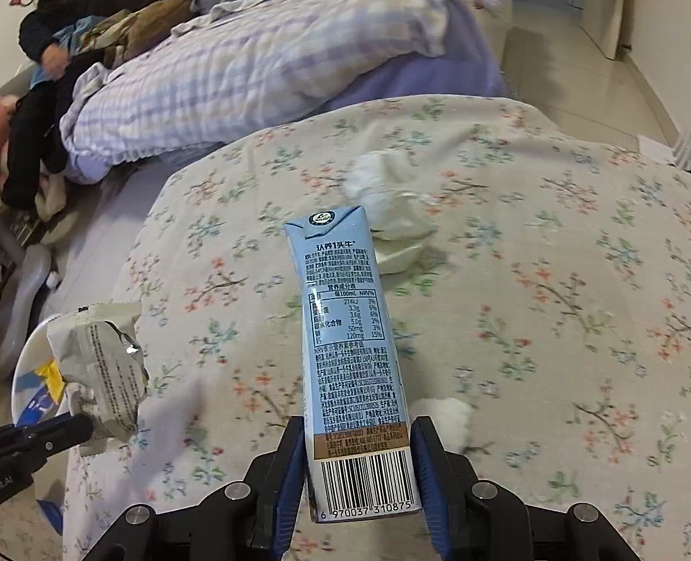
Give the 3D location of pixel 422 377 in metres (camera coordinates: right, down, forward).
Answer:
(0.046, 0.058, 0.199)

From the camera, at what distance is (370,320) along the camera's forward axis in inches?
4.68

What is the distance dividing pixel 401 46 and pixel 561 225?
265 millimetres

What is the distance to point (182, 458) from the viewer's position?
7.95 inches

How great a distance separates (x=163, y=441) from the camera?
21.2cm

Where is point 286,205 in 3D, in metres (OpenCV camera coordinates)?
(-0.053, -0.070, 0.309)

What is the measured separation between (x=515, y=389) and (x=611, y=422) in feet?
0.24

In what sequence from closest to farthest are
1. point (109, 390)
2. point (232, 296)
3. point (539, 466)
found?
1. point (539, 466)
2. point (109, 390)
3. point (232, 296)

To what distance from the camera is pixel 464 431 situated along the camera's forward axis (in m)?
0.17

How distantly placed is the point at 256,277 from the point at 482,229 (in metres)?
0.18

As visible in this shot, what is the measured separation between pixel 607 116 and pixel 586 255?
113.8 centimetres

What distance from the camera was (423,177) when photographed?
287mm

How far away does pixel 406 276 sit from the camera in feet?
0.78

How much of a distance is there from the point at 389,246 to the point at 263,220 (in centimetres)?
13.4

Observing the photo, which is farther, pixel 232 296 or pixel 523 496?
pixel 232 296

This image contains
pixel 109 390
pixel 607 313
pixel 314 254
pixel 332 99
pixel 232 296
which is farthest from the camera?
pixel 332 99

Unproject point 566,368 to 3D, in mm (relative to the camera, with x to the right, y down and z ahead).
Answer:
(141, 51, 182)

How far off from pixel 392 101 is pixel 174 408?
343mm

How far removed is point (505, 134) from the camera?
0.935ft

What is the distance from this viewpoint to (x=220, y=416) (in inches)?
8.44

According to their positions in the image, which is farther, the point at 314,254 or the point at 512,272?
the point at 512,272

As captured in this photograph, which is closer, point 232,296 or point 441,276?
point 441,276

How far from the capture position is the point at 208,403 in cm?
22.2
